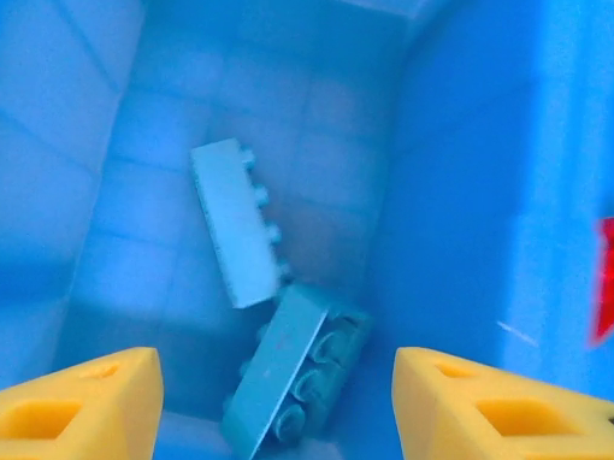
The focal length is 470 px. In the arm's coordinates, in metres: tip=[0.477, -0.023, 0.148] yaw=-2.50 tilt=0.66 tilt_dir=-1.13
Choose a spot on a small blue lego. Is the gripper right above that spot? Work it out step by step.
Small blue lego: pixel (313, 337)
Where the gripper would land: (235, 324)
Error right in the image ~ 0.023 m
Error up in the image ~ -0.001 m
Image right, in the arm's axes = (cos(yaw), sin(yaw)) = (cos(-2.50), sin(-2.50)) = (-0.801, -0.598)
Image up, in the arm's axes = (-sin(yaw), cos(yaw)) = (0.598, -0.801)
Move = error right * image right + error up * image up = 0.023 * (-0.801, -0.598) + (-0.001) * (0.598, -0.801) = (-0.019, -0.013) m
Goal = tip + move = (0.477, -0.023) + (-0.019, -0.013) = (0.458, -0.036) m
Distance to move = sqrt((-0.019)**2 + (-0.013)**2) = 0.023 m
Lined up (within 0.02 m)? 0.023 >= 0.02, so no
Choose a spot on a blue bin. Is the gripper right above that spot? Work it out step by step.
Blue bin: pixel (444, 105)
Where the gripper would land: (235, 324)
Error right in the image ~ 0.071 m
Error up in the image ~ 0.080 m
Image right, in the arm's axes = (cos(yaw), sin(yaw)) = (cos(-2.50), sin(-2.50)) = (-0.801, -0.598)
Image up, in the arm's axes = (-sin(yaw), cos(yaw)) = (0.598, -0.801)
Move = error right * image right + error up * image up = 0.071 * (-0.801, -0.598) + 0.080 * (0.598, -0.801) = (-0.009, -0.107) m
Goal = tip + move = (0.477, -0.023) + (-0.009, -0.107) = (0.468, -0.130) m
Distance to move = sqrt((-0.009)**2 + (-0.107)**2) = 0.107 m
Lined up (within 0.02 m)? 0.107 >= 0.02, so no
